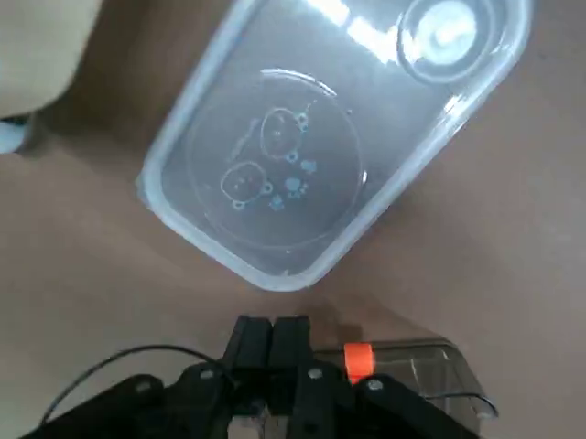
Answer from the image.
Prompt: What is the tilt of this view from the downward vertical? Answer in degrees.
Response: Approx. 21 degrees

